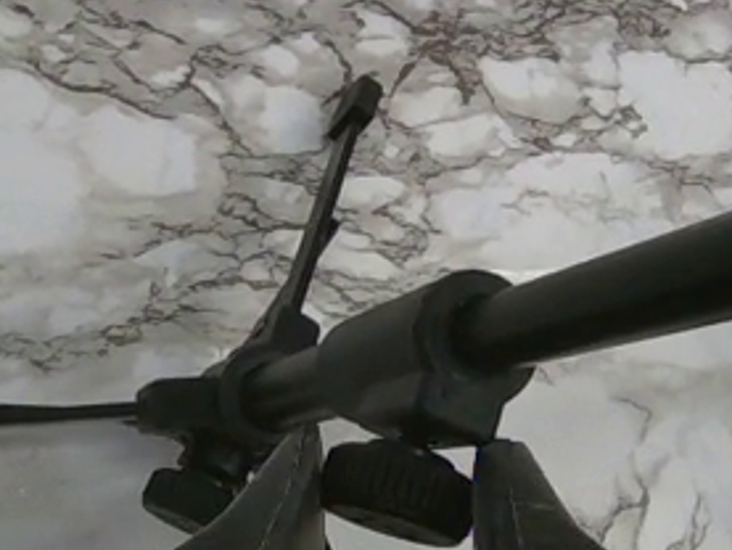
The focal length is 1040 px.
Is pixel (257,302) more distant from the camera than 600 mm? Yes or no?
no
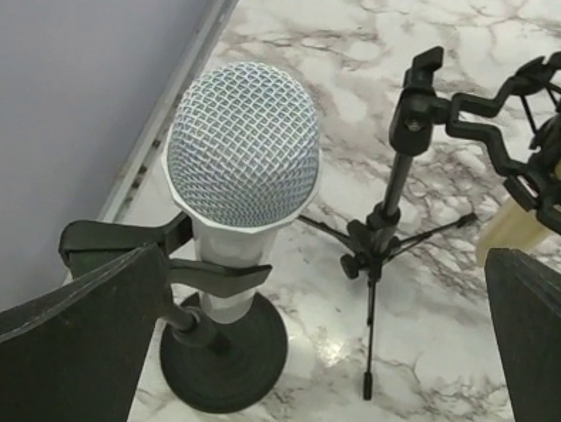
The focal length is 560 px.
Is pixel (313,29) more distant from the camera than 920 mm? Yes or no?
no
